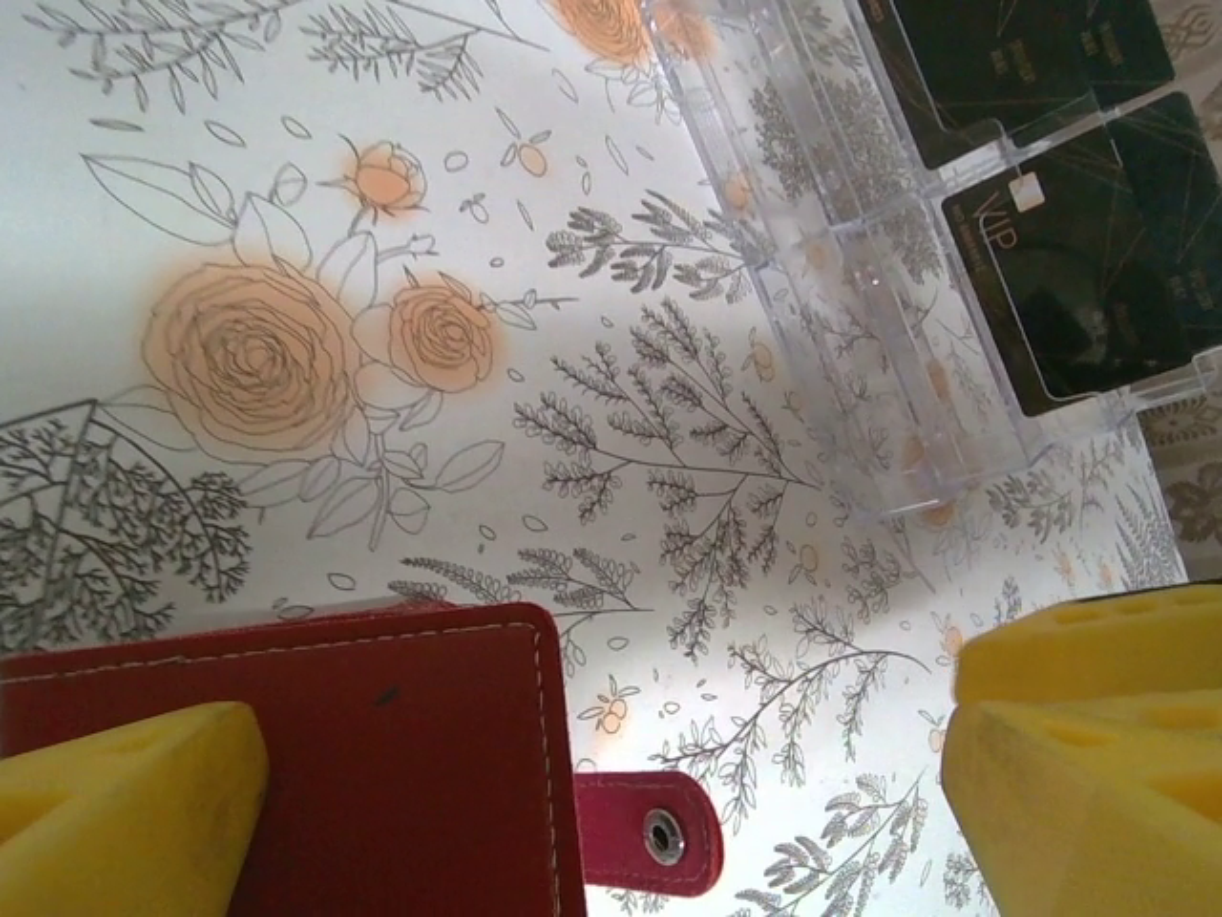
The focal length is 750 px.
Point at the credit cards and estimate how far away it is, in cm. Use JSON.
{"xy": [1079, 308], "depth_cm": 25.7}
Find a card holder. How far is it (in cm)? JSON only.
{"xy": [384, 747], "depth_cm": 10.2}
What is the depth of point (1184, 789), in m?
0.07
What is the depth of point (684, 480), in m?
0.21
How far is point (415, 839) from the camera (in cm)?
10.0
